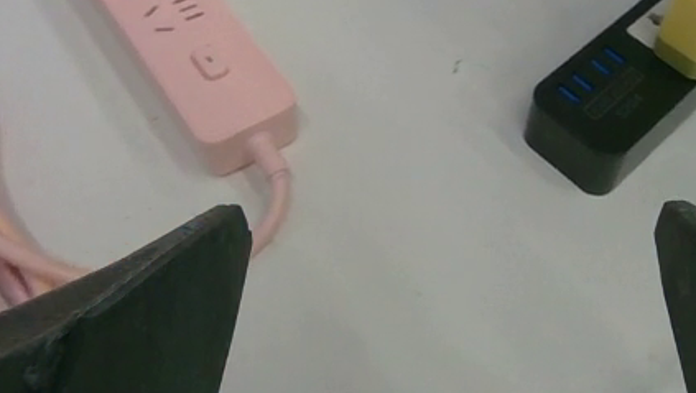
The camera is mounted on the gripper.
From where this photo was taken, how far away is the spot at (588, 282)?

approx. 27.6 cm

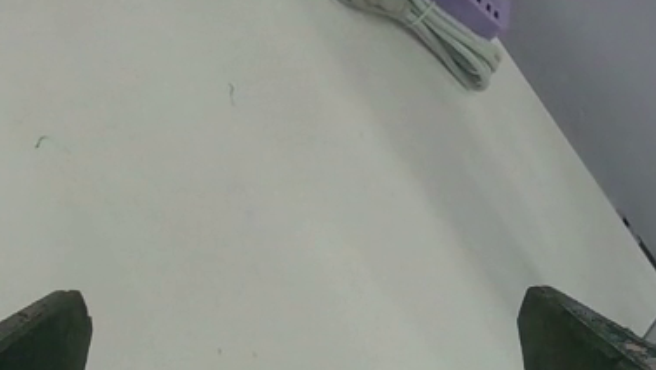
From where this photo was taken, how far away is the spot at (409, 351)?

approx. 45.6 cm

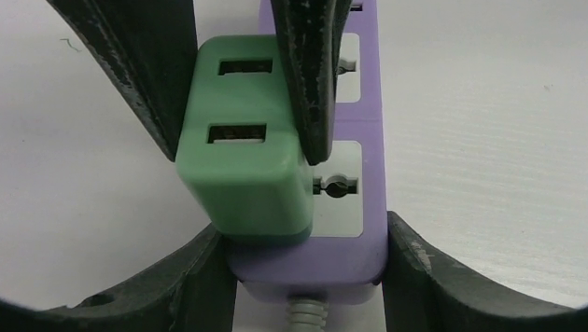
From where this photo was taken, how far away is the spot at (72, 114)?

approx. 20.8 cm

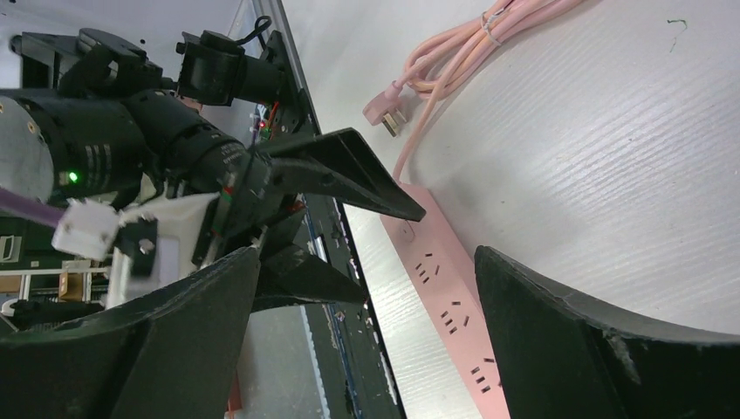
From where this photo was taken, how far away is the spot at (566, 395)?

approx. 8.0 cm

